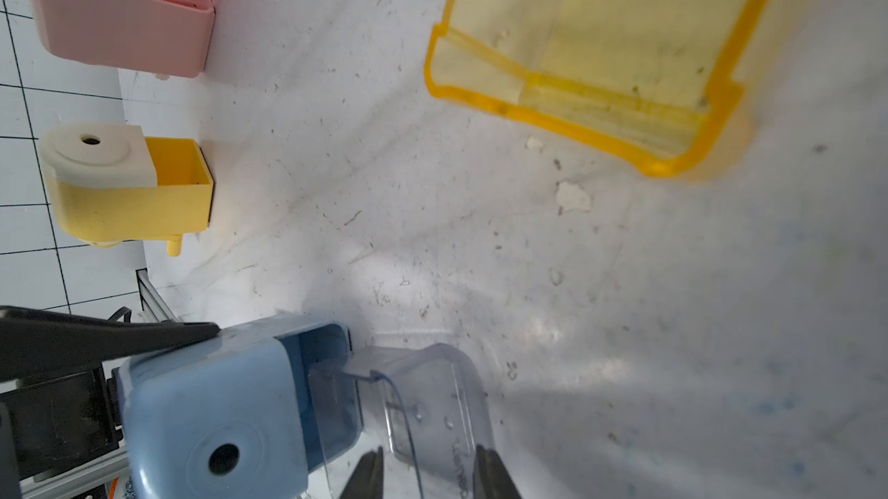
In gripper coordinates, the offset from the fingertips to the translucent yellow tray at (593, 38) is three centimetres to the right, nine centimetres up and three centimetres forward.
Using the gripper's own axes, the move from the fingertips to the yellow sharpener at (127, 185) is nineteen centimetres to the left, three centimetres up and fifteen centimetres forward.
